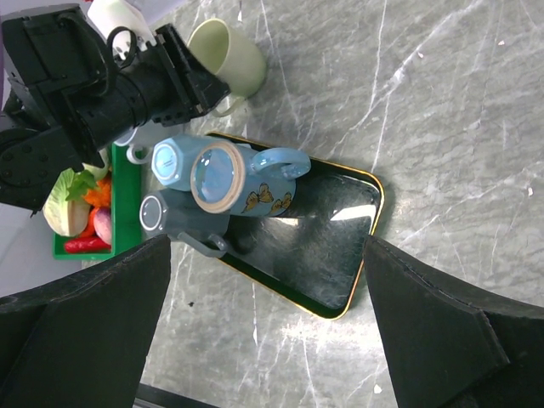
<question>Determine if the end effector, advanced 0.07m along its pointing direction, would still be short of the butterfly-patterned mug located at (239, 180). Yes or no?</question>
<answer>yes</answer>
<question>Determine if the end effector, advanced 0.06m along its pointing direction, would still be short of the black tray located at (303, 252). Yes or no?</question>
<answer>yes</answer>
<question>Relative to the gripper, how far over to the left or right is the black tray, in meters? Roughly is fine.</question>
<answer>0.04m right</answer>
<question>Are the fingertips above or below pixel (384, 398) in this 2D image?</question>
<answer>above</answer>
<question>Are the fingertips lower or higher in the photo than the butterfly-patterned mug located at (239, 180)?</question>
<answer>lower</answer>
